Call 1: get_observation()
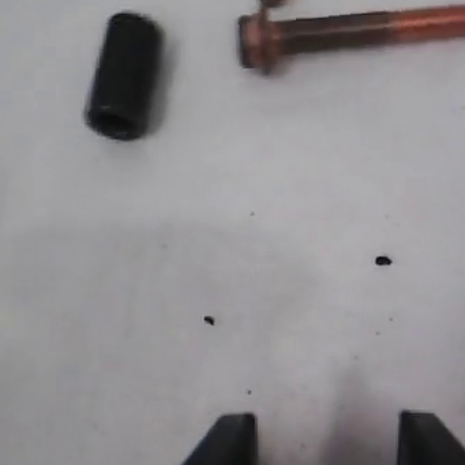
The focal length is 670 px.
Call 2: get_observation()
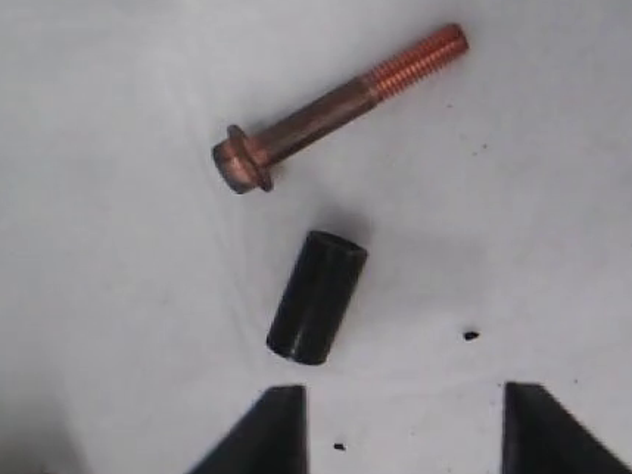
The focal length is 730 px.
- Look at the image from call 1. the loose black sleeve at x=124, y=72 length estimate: 1.7 inches.
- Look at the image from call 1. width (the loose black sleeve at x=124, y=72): 0.7 inches.
